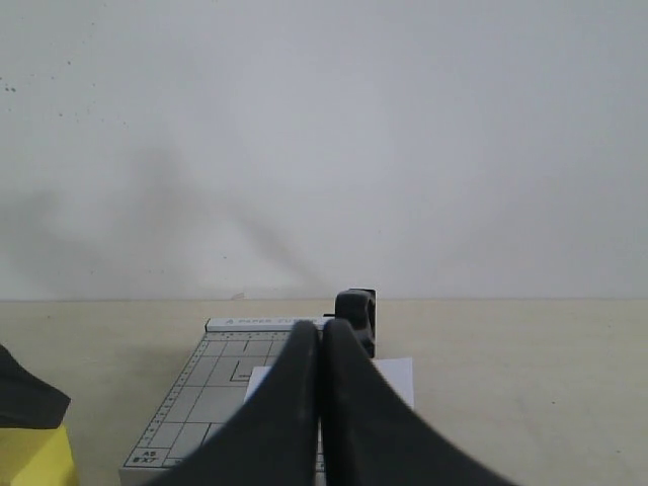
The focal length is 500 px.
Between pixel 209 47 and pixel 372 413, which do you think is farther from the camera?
pixel 209 47

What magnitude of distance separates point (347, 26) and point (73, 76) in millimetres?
356

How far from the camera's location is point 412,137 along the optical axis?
63.0cm

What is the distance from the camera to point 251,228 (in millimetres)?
692

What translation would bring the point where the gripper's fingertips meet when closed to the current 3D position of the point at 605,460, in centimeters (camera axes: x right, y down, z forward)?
(22.9, 16.1, 28.6)

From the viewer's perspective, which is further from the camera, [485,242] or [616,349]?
[485,242]

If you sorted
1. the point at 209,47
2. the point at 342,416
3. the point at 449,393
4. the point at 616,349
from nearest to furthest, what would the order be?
the point at 342,416, the point at 449,393, the point at 616,349, the point at 209,47

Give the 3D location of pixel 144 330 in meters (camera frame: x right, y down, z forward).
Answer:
(-0.233, 0.142, 0.654)

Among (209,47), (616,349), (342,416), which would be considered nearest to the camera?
(342,416)

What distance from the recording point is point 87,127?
2.184 feet

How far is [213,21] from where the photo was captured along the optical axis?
1.992 feet

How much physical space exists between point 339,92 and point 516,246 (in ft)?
1.012

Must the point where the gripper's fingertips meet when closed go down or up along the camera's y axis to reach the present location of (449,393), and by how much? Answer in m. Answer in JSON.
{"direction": "down", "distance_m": 0.139}

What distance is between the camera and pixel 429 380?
520 millimetres

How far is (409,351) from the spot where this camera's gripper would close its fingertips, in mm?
477

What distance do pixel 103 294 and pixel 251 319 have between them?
292 millimetres

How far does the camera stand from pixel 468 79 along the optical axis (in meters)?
0.603

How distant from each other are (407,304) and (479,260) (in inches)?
4.46

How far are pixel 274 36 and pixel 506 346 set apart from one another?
0.455m

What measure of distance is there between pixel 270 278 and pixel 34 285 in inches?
14.07

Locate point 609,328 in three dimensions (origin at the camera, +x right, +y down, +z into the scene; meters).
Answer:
(0.341, 0.128, 0.601)

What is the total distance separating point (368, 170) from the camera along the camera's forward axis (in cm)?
65.0

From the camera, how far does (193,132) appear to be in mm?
654

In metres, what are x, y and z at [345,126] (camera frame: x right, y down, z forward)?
(0.029, -0.121, 0.633)

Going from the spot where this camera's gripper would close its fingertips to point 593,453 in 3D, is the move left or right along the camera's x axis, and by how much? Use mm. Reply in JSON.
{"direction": "right", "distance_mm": 223}

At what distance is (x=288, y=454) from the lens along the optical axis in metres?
0.065

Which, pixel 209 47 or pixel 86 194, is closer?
pixel 209 47
